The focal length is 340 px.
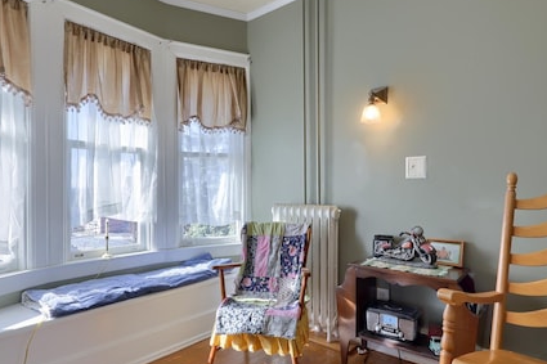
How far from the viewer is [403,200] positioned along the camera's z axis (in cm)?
224

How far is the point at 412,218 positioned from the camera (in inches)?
86.8

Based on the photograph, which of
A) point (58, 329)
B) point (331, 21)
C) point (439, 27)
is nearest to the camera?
point (58, 329)

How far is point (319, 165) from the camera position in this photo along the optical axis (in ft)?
8.76

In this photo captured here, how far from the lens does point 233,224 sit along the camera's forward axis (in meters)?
3.15

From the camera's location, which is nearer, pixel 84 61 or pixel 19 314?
pixel 19 314

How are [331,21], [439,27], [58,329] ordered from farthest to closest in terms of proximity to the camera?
[331,21]
[439,27]
[58,329]

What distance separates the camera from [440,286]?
5.73 feet

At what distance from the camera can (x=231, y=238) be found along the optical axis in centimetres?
314

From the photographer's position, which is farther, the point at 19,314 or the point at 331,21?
the point at 331,21

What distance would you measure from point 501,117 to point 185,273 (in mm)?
2271

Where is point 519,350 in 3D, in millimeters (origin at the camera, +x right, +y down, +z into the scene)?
(1330, 914, 1817)

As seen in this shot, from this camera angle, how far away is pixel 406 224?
223cm

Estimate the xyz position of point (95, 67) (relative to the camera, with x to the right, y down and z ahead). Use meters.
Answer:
(-1.22, -0.78, 2.37)

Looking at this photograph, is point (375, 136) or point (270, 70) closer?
point (375, 136)

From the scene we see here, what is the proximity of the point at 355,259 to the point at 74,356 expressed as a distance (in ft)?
6.07

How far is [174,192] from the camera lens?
2.80 metres

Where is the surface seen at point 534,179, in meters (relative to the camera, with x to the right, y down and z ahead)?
(1.38, -0.01, 1.81)

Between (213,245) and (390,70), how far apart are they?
200 cm

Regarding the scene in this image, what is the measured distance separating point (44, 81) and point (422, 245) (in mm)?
2491

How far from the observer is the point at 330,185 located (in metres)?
2.61

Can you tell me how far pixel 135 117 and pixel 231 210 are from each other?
110cm

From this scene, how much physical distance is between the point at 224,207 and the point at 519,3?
243 cm
